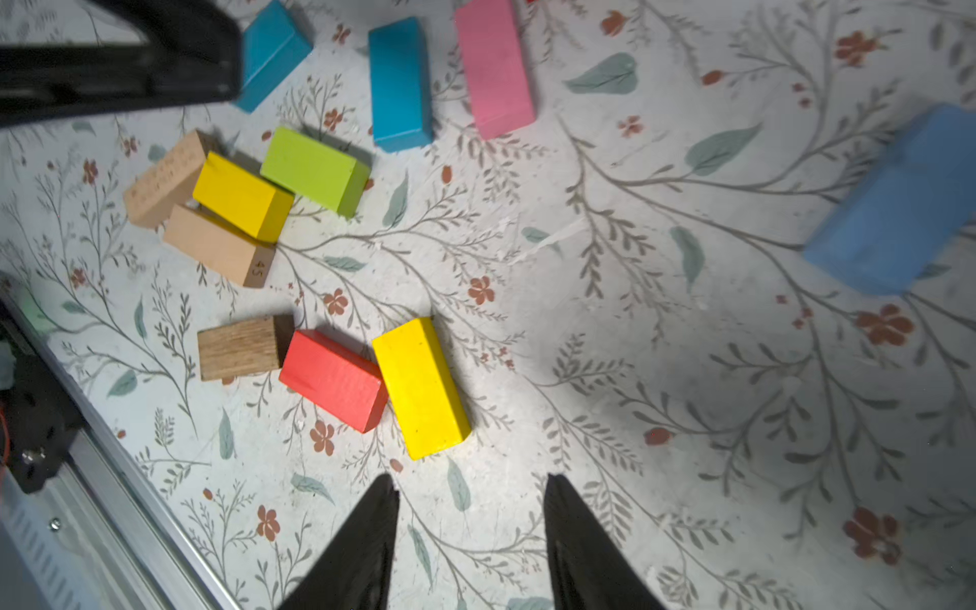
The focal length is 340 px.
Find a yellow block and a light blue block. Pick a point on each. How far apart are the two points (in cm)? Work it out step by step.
Yellow block: at (425, 401), depth ≈ 16.9 cm
Light blue block: at (398, 47), depth ≈ 18.3 cm
Gap across the image ≈ 17.3 cm
Depth gap = 18.3 - 16.9 = 1.4 cm
Distance = √(gap across the image² + depth gap²) = √(17.3² + 1.4²) = 17.4 cm
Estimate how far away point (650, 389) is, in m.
0.15
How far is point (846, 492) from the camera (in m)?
0.13
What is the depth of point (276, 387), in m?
0.21
